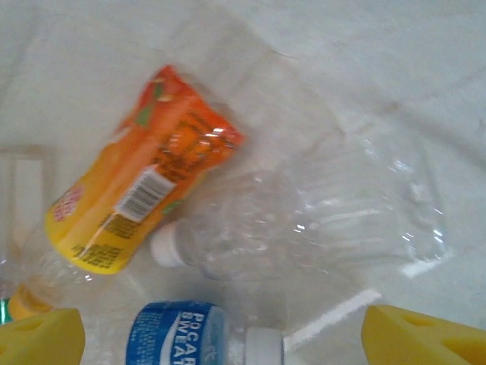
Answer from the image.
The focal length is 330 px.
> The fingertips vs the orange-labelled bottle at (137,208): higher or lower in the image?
lower
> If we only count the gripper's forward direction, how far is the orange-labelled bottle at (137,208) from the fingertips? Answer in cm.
9.6 cm
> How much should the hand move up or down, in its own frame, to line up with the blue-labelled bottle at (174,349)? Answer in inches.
3.2 in down
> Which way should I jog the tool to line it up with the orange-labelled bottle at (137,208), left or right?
left
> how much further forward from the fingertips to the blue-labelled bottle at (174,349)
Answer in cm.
5.8 cm
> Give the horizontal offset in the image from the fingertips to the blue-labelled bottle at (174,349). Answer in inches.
1.0 in left
